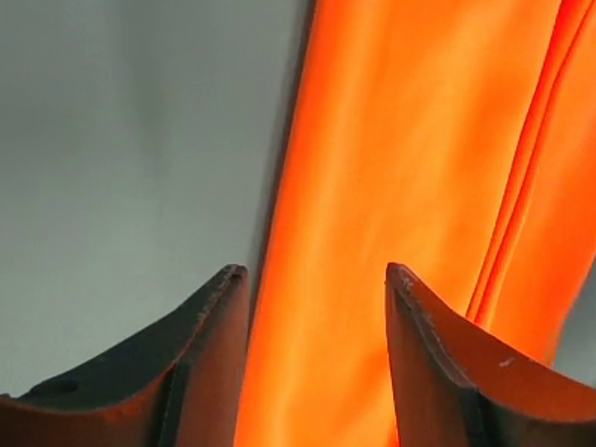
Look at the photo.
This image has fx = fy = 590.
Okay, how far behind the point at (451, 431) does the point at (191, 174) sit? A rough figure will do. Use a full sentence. From the camera, the point at (191, 174) is more distant than the point at (451, 431) by 0.12 metres.
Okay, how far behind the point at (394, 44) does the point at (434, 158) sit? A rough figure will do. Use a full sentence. From the camera, the point at (434, 158) is more distant than the point at (394, 44) by 0.03 metres.
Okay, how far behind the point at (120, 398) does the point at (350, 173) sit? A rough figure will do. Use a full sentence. From the camera, the point at (350, 173) is more distant than the point at (120, 398) by 0.15 metres.
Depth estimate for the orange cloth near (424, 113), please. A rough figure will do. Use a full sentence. The picture puts the orange cloth near (424, 113) at a depth of 0.23 metres.
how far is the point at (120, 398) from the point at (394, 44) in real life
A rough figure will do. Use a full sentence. The point at (394, 44) and the point at (120, 398) are 0.17 metres apart.
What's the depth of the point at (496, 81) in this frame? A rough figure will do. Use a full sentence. The camera is separated from the point at (496, 81) by 0.23 metres.
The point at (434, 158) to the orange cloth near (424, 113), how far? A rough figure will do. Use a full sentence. distance from the point at (434, 158) to the orange cloth near (424, 113) is roughly 0.02 metres
